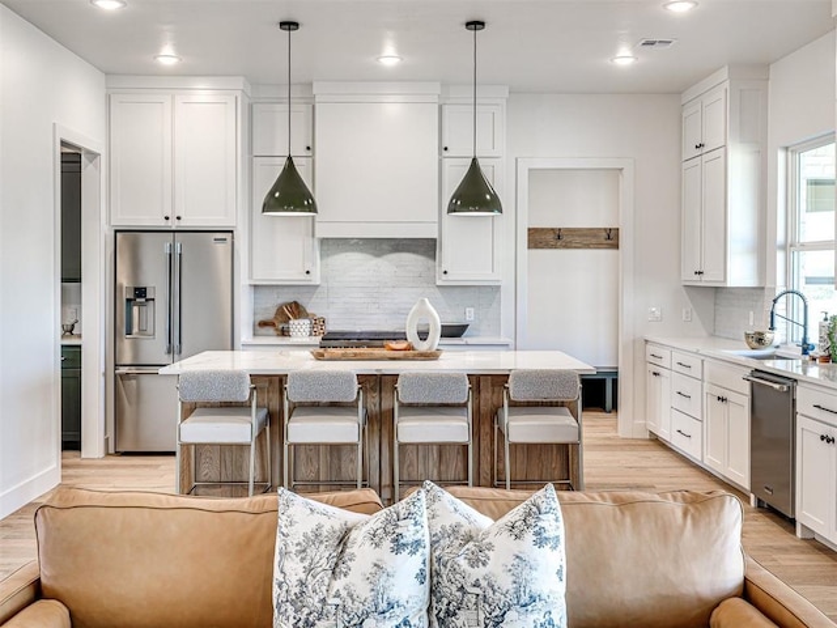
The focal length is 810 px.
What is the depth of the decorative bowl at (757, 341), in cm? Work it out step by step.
Edge pixels: (744, 339), (774, 338)
Actual size ≈ 20.0 cm
Apparent size = √((774 - 744)² + (339 - 338)²) = 30 px
Depth = focal length × actual size / apparent size = 810 × 20.0 / 30 = 540.0 cm
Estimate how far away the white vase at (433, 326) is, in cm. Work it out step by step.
Edge pixels: (423, 298), (423, 351)
Actual size ≈ 32.2 cm
Apparent size = 351 - 298 = 53 px
Depth = focal length × actual size / apparent size = 810 × 32.2 / 53 = 492.1 cm
